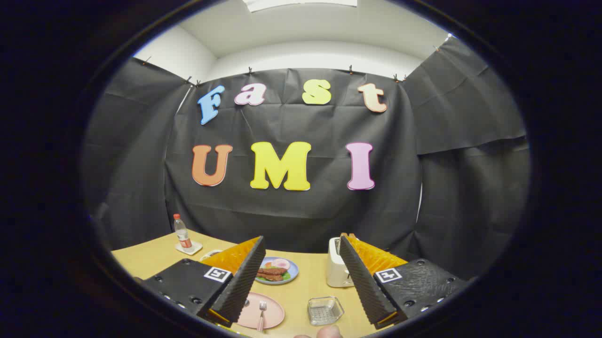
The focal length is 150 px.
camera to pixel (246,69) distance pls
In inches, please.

36.9in

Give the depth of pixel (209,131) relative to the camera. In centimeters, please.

85.8cm

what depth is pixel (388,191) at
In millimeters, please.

783mm

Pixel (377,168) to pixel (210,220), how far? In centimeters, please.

110.0cm

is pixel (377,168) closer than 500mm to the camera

no

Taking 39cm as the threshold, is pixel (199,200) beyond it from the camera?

yes

